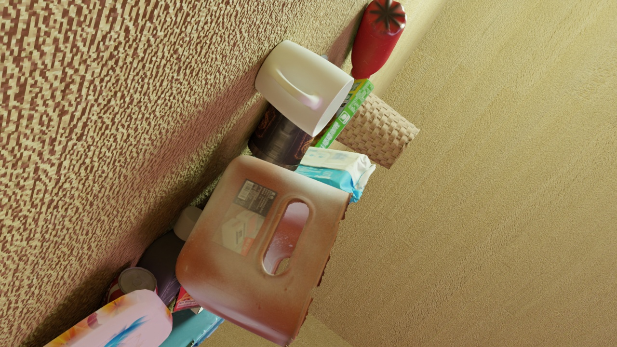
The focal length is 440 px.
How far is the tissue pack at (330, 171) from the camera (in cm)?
68.3
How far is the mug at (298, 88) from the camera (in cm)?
49.3
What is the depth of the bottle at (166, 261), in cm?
58.7
